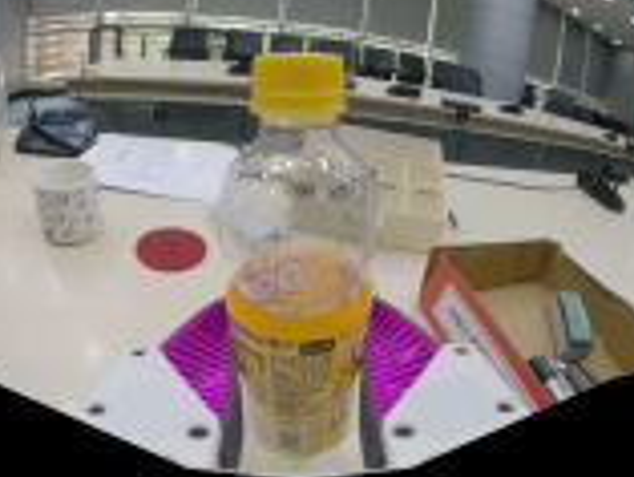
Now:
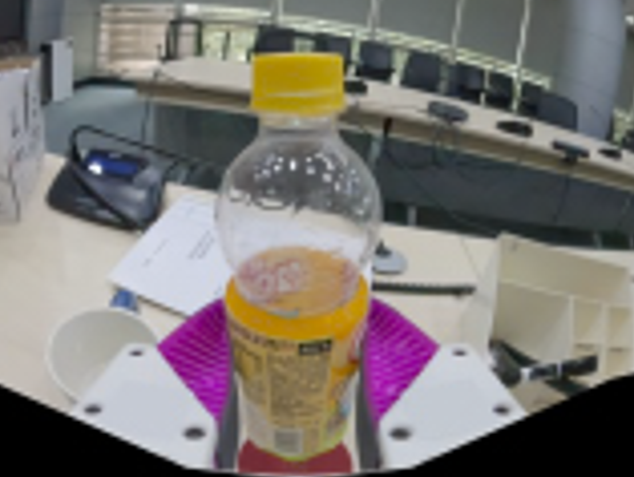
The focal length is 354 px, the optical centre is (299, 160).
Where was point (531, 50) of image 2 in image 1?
[441, 30]
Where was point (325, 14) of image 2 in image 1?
[236, 11]
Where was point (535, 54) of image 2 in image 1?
[444, 33]
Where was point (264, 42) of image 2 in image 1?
[179, 42]
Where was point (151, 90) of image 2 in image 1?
[79, 87]
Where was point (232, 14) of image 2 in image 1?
[148, 18]
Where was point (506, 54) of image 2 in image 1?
[416, 35]
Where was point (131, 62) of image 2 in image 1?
[56, 72]
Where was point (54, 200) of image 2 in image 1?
[20, 147]
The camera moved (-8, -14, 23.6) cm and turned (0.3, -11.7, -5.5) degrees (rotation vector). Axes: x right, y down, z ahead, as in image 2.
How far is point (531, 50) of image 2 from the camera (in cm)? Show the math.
Match in image 1: (441, 30)
Lens distortion: too large to triangulate
Depth ≈ 501.5 cm
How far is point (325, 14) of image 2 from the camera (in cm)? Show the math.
Match in image 1: (236, 11)
Lens distortion: too large to triangulate
Depth ≈ 473.7 cm
